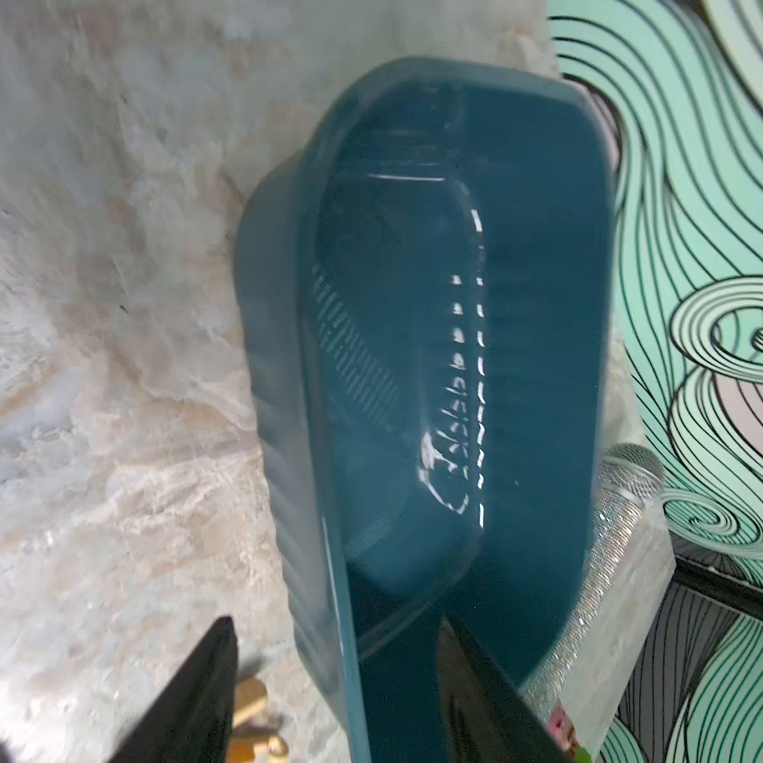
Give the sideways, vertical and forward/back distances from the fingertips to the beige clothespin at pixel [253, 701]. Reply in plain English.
To get to the beige clothespin at pixel [253, 701]: 3.7 centimeters to the left, 10.9 centimeters down and 4.5 centimeters forward.
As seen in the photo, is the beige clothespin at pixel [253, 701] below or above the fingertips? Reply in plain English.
The beige clothespin at pixel [253, 701] appears below the fingertips in the photo.
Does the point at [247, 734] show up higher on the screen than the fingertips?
No.
